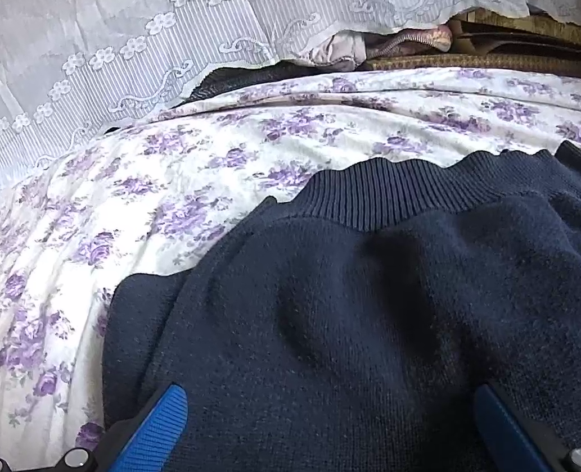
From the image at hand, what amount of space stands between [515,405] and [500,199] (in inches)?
4.34

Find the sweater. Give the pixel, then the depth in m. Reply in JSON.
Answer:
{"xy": [390, 370], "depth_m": 0.106}

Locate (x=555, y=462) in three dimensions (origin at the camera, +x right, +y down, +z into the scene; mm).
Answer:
(59, 49, 48)

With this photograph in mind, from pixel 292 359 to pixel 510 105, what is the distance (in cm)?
34.1

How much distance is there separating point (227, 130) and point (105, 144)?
7.94 inches

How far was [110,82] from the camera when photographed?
52.1 cm

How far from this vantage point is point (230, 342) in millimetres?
131

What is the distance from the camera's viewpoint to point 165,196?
303mm

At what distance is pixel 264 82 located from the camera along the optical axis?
0.551 m

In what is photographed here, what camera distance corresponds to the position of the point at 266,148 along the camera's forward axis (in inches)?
13.05

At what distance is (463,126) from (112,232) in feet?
1.060

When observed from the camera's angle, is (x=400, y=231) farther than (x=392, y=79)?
No

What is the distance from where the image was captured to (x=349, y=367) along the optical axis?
0.363 feet

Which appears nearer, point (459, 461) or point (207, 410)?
point (459, 461)

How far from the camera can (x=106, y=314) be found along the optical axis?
0.194 meters

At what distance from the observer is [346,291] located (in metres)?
0.137

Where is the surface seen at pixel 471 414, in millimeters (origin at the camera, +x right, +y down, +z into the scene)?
(55, 54, 85)

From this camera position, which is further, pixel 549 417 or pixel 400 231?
pixel 400 231
